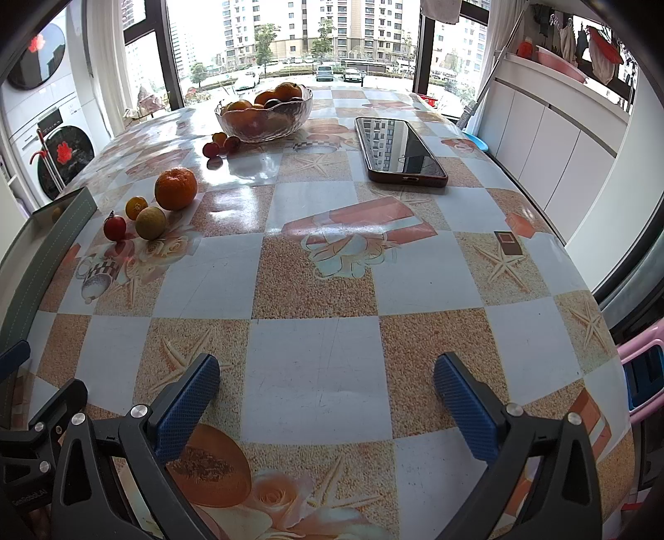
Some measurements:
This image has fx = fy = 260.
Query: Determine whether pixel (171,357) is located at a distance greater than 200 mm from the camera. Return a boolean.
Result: false
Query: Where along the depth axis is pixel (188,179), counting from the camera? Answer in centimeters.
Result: around 17.5 cm
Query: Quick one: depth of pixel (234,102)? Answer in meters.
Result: around 0.224 m
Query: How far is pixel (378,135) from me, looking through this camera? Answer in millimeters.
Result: around 248 mm
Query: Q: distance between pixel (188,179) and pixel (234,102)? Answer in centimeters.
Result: around 13.1 cm
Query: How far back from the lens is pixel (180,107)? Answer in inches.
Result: around 50.4 in
